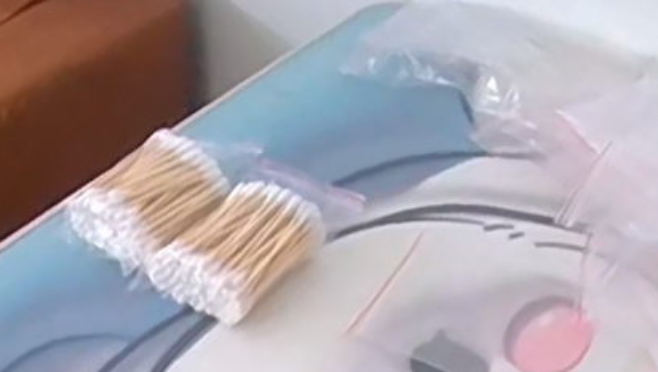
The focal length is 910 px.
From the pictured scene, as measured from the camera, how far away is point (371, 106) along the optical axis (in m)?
0.579

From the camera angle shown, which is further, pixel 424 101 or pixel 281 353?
pixel 424 101

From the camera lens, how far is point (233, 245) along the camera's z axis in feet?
1.454

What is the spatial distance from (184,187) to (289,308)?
0.090 metres

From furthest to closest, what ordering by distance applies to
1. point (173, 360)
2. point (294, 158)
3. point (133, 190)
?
point (294, 158) > point (133, 190) > point (173, 360)

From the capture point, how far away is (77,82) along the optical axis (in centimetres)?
71.2

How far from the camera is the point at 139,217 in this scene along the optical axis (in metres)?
0.466

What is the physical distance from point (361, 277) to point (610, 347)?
126 mm

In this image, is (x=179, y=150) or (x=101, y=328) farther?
(x=179, y=150)

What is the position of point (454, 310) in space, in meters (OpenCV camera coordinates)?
(0.062, 0.062, 0.450)

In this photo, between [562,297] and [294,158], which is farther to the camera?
[294,158]

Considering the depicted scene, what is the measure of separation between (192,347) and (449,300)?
0.424 feet

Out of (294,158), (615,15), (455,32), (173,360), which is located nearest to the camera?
(173,360)

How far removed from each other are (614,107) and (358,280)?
0.632 feet

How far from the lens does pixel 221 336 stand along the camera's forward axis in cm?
43.8

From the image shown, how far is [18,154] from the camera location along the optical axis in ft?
2.267

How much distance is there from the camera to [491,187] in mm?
524

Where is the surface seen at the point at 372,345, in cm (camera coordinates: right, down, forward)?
(2.1, 7.6, 43.3)

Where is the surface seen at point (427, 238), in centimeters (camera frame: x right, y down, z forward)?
(5.3, 2.8, 49.0)

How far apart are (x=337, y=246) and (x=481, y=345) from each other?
94 millimetres

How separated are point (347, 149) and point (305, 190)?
0.244ft

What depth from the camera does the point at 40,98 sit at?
0.690 metres

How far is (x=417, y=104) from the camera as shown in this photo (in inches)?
22.64
